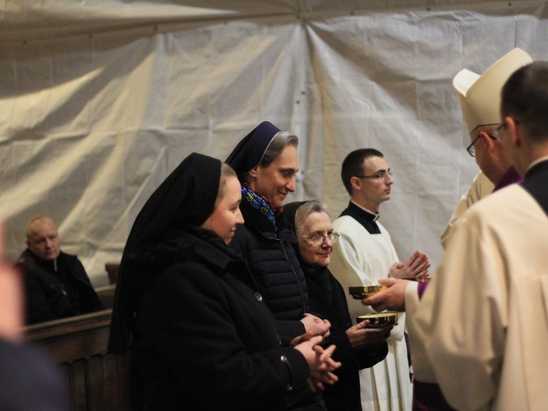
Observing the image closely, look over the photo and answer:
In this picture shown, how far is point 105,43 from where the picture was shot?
6.18 meters

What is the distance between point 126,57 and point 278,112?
137 cm

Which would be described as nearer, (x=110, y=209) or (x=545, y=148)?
(x=545, y=148)

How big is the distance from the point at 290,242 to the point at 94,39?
3.38 meters

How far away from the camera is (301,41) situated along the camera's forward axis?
6057 mm

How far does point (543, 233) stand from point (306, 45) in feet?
13.6

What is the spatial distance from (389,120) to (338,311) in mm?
2465

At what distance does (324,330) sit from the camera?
337 cm

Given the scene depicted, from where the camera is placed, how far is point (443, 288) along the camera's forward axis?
228cm

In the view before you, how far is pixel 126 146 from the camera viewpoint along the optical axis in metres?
6.10

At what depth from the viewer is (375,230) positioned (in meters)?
5.58

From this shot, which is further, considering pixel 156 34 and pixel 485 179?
pixel 156 34

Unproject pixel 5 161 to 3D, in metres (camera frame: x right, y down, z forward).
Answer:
(-2.32, -0.38, 6.29)

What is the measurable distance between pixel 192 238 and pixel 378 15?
385 cm

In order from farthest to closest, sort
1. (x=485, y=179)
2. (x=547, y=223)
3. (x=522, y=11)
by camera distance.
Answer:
(x=522, y=11), (x=485, y=179), (x=547, y=223)

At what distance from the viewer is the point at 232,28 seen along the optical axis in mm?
6075

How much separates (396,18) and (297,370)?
397 centimetres

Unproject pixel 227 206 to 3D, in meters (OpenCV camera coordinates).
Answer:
(-0.18, 0.00, 2.86)

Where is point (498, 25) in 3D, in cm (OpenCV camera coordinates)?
(180, -144, 587)

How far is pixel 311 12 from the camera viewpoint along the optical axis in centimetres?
605

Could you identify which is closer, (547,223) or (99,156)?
(547,223)

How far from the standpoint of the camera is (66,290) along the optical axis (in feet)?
18.1

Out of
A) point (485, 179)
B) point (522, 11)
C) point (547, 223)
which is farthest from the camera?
point (522, 11)
